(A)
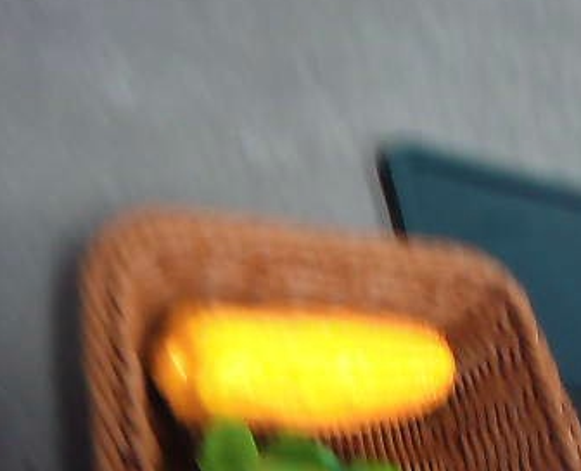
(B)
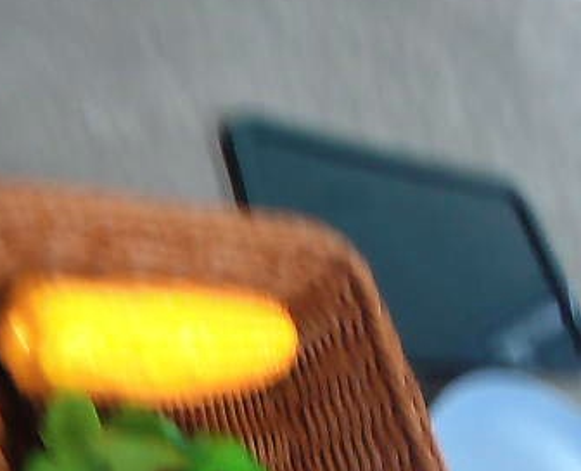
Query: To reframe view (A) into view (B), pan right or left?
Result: right
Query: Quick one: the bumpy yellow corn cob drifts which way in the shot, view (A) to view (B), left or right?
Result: left
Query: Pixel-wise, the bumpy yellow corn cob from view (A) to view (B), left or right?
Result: left
